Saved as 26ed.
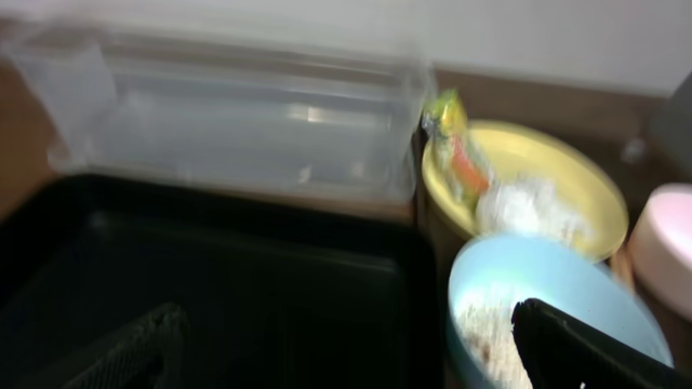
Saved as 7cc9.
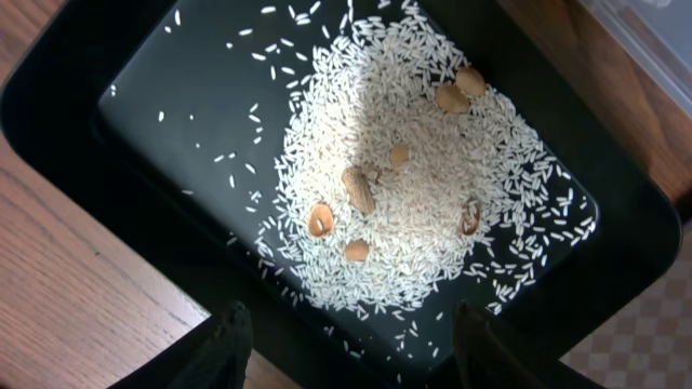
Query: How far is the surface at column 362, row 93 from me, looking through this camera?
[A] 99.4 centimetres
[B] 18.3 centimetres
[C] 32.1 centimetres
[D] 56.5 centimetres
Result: [B]
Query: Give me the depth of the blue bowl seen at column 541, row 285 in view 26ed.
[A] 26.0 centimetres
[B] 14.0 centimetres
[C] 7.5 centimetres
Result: [A]
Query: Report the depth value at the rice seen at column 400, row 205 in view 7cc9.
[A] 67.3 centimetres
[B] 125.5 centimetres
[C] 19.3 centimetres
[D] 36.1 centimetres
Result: [C]
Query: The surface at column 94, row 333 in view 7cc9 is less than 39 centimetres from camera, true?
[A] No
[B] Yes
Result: [B]
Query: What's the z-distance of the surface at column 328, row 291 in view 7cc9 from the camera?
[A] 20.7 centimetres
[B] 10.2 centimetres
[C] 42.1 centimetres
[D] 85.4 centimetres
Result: [A]
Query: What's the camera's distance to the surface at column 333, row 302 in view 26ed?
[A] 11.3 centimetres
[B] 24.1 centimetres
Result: [B]
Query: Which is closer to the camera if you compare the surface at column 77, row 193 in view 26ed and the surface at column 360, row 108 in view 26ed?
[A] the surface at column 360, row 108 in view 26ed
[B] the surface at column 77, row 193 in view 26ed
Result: [B]
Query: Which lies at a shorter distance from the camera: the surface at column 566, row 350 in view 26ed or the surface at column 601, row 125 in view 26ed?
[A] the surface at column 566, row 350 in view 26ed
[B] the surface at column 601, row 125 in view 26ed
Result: [A]
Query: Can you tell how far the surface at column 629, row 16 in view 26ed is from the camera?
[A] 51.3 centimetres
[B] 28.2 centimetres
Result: [A]
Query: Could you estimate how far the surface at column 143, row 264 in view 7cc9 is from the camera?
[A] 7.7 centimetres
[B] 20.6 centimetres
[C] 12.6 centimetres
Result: [B]
